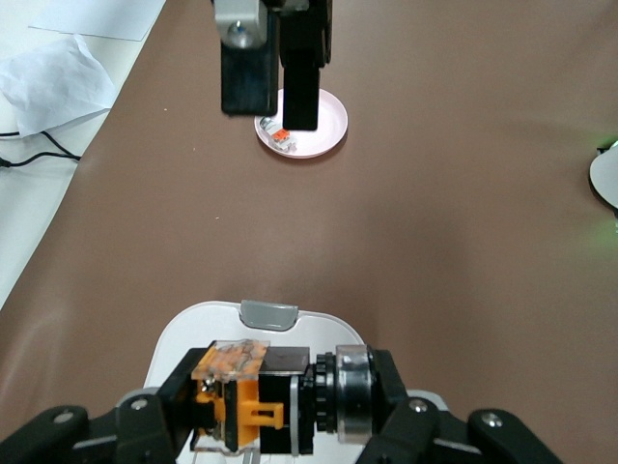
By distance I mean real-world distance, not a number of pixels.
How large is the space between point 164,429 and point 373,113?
756 millimetres

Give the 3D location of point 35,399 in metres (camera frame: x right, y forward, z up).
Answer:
(-0.387, 0.519, -0.228)

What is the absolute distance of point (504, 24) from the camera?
0.907 meters

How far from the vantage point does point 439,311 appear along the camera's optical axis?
0.580 metres

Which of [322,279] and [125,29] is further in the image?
[125,29]

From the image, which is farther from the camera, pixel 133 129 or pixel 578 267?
pixel 133 129

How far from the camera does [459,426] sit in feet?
0.359

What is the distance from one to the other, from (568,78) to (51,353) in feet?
3.666

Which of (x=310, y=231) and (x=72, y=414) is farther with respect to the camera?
(x=310, y=231)

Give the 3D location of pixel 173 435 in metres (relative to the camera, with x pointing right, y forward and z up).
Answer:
(-0.043, 0.116, -0.062)

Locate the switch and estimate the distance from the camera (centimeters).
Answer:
(257, 406), 11.8 centimeters

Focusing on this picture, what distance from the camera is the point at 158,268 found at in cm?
61.2

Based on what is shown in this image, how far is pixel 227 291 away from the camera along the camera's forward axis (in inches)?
23.38

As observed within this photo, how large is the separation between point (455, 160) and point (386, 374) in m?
0.660

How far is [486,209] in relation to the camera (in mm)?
665

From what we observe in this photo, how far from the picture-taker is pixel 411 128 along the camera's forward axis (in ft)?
2.466

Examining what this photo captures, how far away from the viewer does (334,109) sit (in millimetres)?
756

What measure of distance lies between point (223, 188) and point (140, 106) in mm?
284
